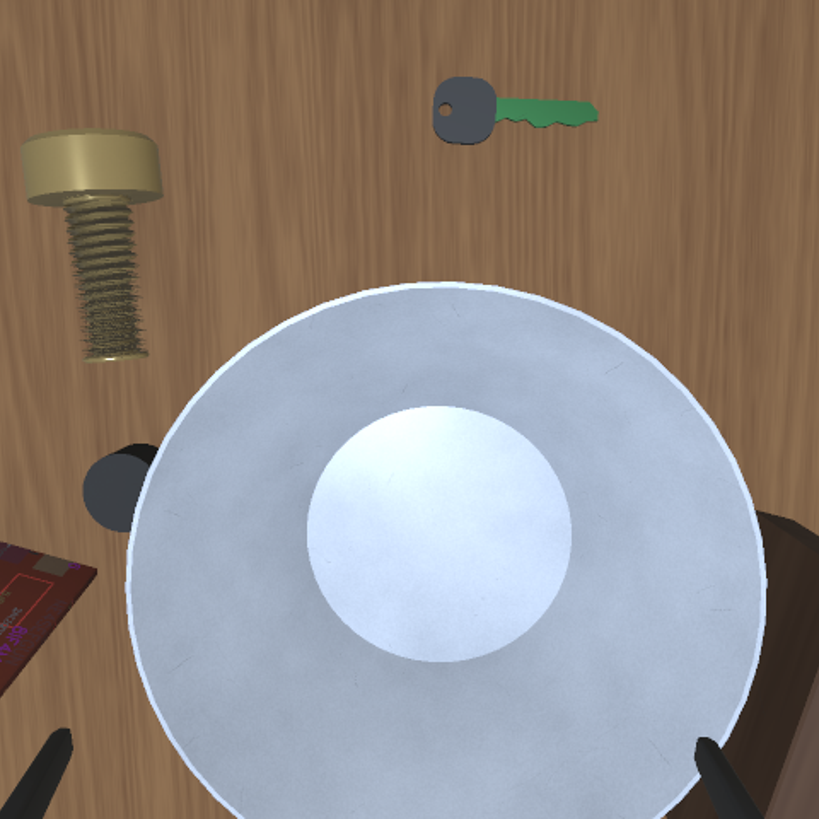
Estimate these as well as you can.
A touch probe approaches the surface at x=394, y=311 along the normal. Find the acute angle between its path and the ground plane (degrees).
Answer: 30
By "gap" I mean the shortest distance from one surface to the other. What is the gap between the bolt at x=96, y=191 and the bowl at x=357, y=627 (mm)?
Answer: 42
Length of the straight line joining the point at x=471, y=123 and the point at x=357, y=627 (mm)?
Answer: 163
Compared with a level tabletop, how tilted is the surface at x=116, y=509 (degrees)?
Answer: 0
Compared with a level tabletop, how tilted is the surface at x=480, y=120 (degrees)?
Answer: 0
